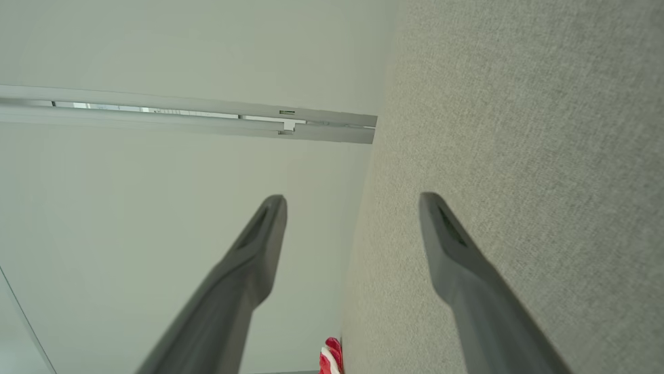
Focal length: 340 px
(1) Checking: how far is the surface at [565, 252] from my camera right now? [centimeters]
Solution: ~14.4 centimeters
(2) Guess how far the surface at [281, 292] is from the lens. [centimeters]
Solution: ~106.1 centimeters
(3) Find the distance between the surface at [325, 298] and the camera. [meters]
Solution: ~1.099 meters
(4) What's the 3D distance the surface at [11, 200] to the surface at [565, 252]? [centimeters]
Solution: ~110.5 centimeters
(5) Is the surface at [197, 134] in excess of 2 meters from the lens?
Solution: No
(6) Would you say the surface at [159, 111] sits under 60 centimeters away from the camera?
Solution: No
